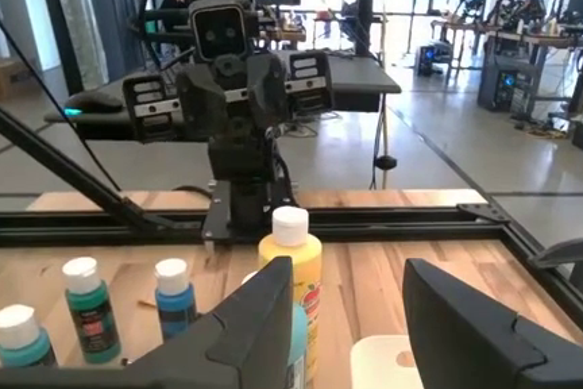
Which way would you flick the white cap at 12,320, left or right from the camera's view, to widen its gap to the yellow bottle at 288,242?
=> Left
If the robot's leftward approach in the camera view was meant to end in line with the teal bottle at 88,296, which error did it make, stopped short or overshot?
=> Stopped short
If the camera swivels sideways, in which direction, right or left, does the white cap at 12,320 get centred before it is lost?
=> Left
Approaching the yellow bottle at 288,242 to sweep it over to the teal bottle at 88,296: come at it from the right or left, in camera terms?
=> Right
